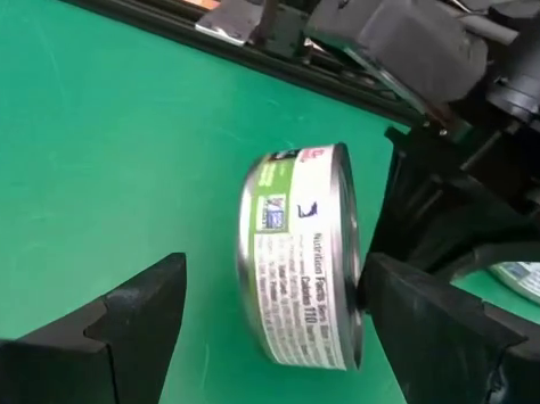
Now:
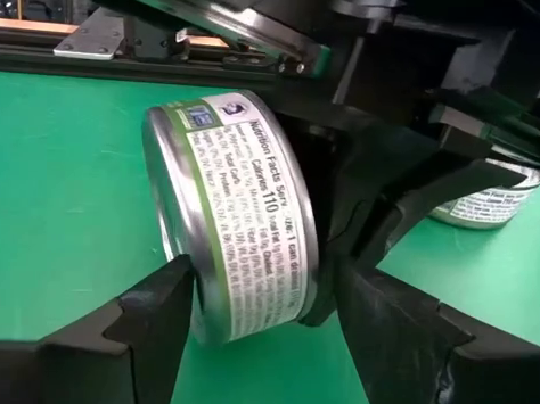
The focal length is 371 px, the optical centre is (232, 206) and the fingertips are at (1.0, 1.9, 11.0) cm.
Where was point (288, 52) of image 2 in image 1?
[435, 116]
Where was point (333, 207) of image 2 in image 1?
[420, 240]
